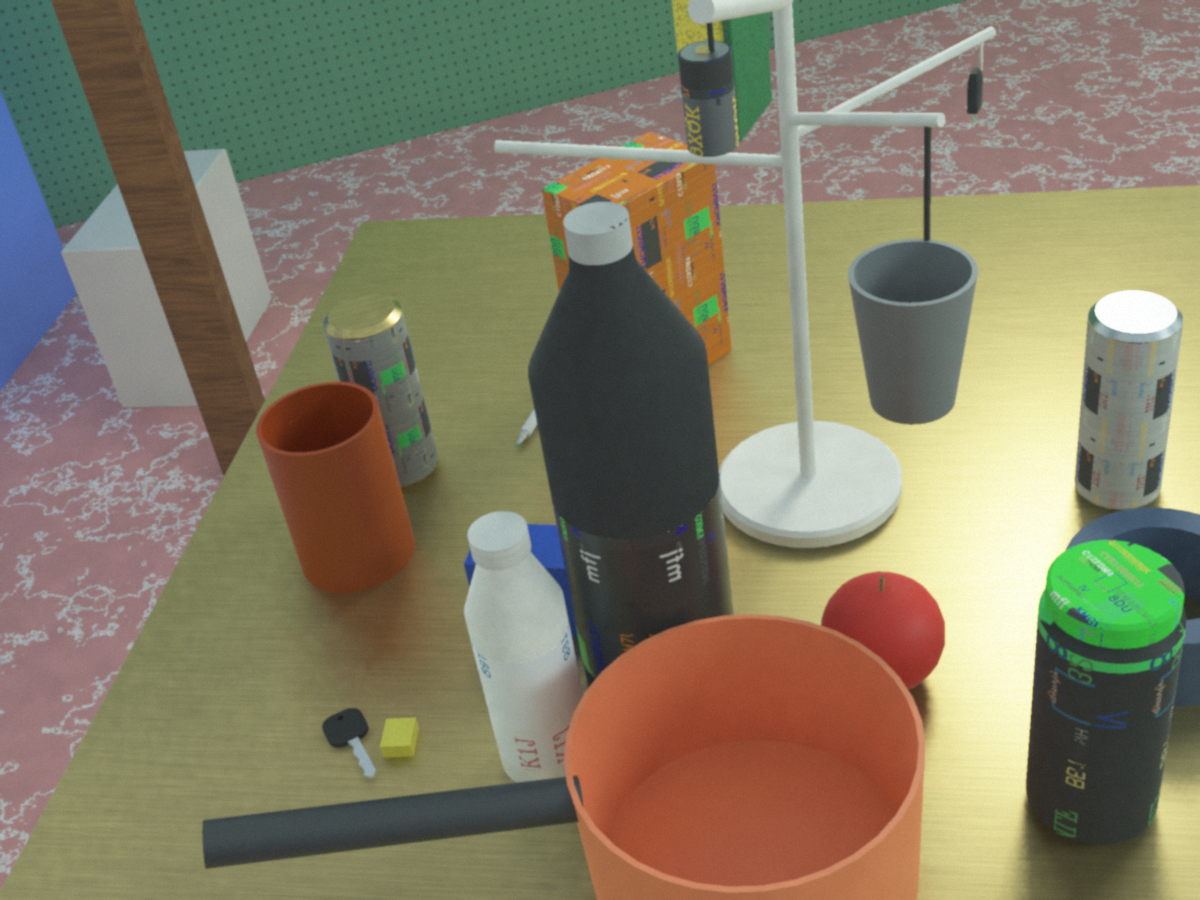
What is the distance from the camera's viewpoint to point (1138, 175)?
120.79 inches

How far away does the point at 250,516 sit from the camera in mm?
1043

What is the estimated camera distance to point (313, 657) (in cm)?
92.1

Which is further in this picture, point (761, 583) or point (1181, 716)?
point (761, 583)

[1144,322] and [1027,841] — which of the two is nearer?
[1027,841]

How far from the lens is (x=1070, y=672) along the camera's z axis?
674 mm

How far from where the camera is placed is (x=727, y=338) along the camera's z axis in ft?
3.673

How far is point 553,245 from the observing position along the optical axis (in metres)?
1.047

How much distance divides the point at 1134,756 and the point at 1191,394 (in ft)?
1.310

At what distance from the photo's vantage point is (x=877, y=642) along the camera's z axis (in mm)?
799

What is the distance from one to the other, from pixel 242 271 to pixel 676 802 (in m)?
2.380

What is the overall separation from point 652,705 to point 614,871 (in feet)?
0.416

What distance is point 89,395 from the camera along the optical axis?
291.5 cm

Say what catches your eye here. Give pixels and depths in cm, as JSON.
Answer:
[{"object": "cup", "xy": [913, 334], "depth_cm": 76.5}, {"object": "plug", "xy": [974, 93], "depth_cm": 87.7}]

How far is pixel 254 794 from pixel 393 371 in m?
0.294

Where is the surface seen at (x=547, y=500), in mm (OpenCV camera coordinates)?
(-36, 35, 1014)

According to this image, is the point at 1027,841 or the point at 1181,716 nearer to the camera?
the point at 1027,841

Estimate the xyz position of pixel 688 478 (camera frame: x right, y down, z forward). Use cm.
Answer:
(4.3, 1.4, 72.5)
